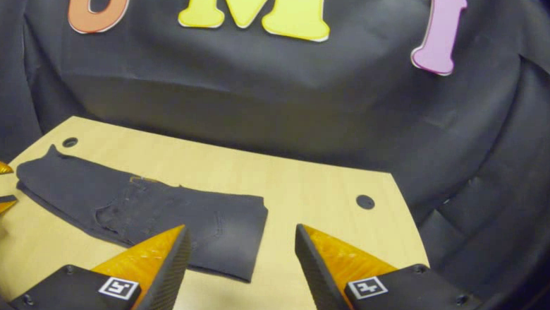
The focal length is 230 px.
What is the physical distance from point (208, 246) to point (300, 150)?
1.337 feet

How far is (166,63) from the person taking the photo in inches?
18.76

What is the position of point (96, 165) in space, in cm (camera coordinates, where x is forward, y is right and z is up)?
(42.3, -43.0, -4.0)

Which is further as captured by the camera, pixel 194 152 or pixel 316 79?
pixel 194 152

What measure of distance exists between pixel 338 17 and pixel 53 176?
0.788 metres

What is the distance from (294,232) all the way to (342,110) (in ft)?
1.147

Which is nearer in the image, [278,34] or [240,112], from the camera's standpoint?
[278,34]

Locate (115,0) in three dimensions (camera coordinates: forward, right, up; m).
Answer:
(0.338, -0.399, 0.456)

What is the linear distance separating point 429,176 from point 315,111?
0.532 m

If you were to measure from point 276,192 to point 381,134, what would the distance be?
359 mm

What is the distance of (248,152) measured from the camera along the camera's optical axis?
650mm

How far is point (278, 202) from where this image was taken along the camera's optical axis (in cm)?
50.1

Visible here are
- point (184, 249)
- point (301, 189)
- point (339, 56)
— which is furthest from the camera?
point (301, 189)

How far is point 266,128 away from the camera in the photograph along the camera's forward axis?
59.8 centimetres

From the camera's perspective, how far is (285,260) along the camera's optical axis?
0.370 m

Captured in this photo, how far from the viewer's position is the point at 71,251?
24.2cm

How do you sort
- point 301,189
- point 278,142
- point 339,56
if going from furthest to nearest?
point 278,142
point 301,189
point 339,56

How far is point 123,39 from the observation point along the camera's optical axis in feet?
1.381

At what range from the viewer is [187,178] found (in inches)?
19.81

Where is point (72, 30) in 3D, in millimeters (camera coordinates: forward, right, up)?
(349, -571, 402)

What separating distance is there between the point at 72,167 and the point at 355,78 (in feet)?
2.402

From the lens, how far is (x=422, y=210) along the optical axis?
32.00 inches

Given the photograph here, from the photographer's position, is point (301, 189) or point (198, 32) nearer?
point (198, 32)
